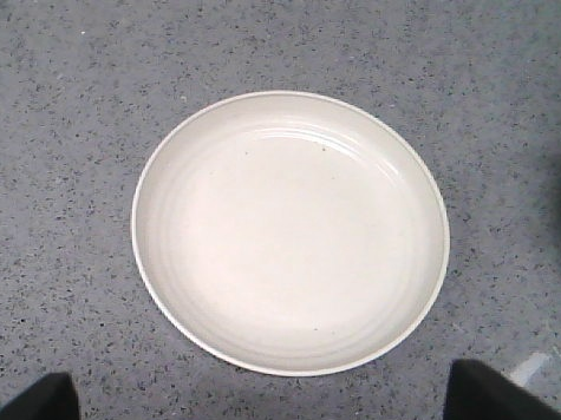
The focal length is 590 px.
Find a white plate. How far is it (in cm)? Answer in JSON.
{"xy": [291, 233], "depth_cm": 37.8}
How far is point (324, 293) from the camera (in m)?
0.363
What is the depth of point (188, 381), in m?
0.345
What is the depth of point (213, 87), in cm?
43.2
